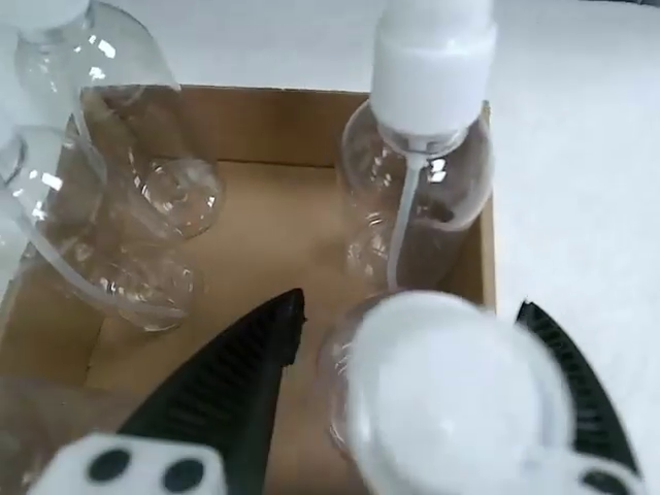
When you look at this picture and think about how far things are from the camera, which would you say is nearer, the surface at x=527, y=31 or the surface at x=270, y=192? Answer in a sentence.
When the surface at x=527, y=31 and the surface at x=270, y=192 are compared by distance to the camera, the closer is the surface at x=270, y=192.
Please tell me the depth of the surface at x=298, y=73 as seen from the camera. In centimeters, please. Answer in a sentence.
The z-distance from the camera to the surface at x=298, y=73 is 25.1cm.
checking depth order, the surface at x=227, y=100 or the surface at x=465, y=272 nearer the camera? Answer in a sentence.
The nearer to the camera, of the surface at x=227, y=100 and the surface at x=465, y=272, is the surface at x=465, y=272.
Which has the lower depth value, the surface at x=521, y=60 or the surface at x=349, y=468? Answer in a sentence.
Between the surface at x=521, y=60 and the surface at x=349, y=468, the one more in the foreground is the surface at x=349, y=468.
